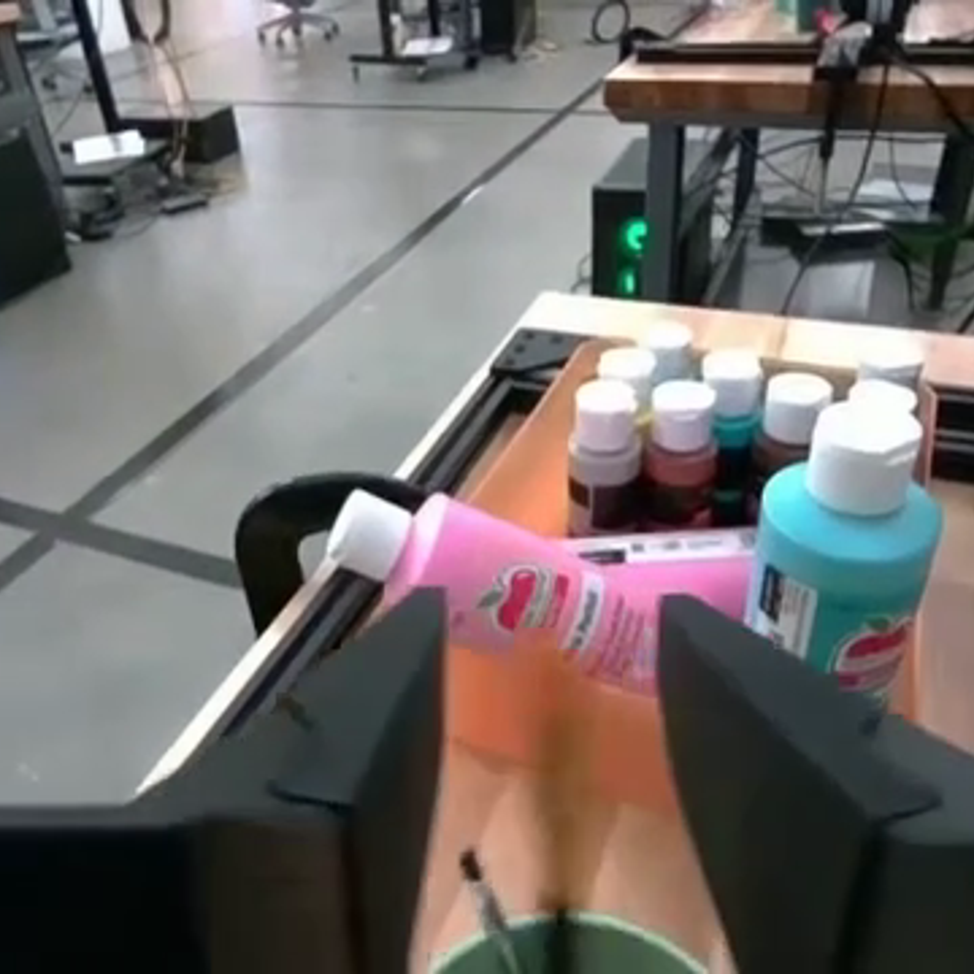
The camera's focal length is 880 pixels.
how far is the upright teal bottle at (848, 569) off the gripper centerline, left or right? Roughly is fine. Answer: 92 millimeters to the right.
How far must the end effector move forward until its tips are level with the upright teal bottle at (848, 569)? Roughly is fine. Answer: 124 millimeters.
my fingertips and the pink bottle at (553, 601): how far apart? Roughly is fine. Answer: 205 millimeters.
